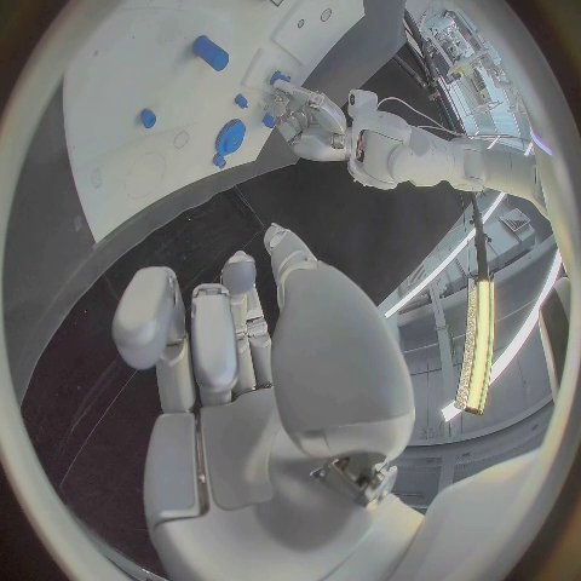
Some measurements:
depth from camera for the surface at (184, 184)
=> Roughly 9 in from the viewpoint.
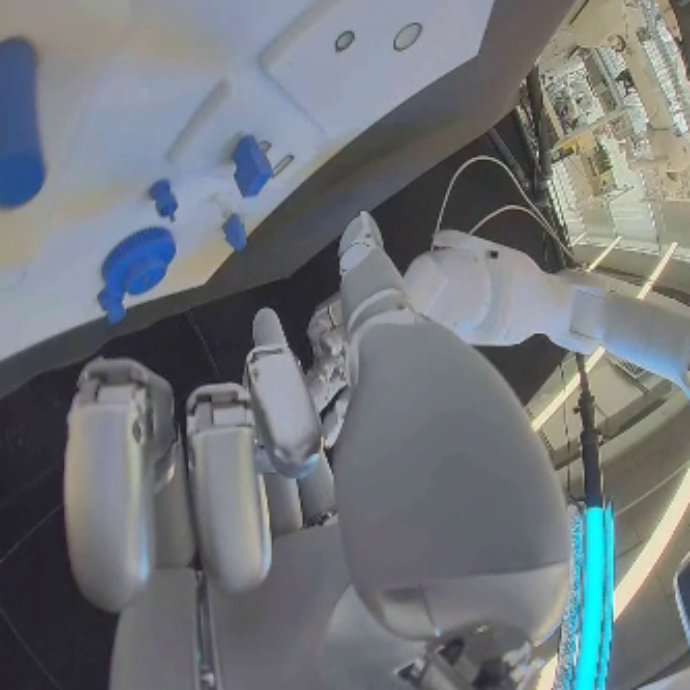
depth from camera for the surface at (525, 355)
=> Roughly 46 in from the viewpoint.
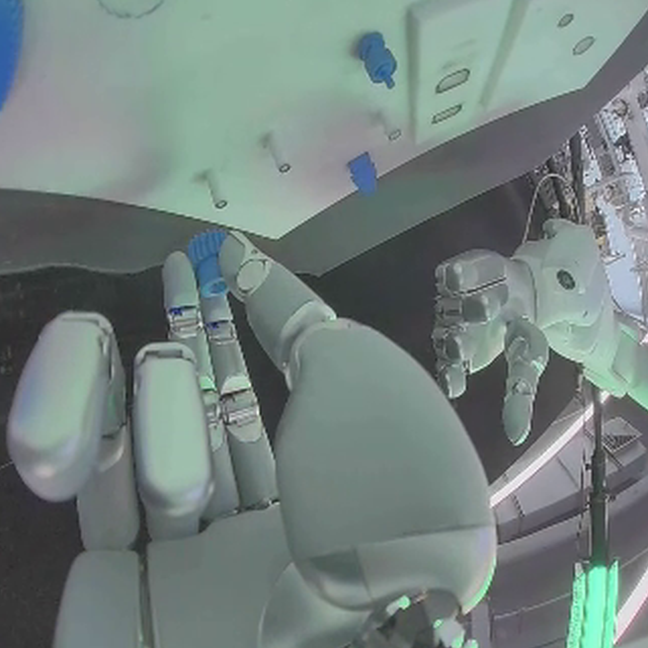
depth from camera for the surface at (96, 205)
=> Roughly 4 in from the viewpoint.
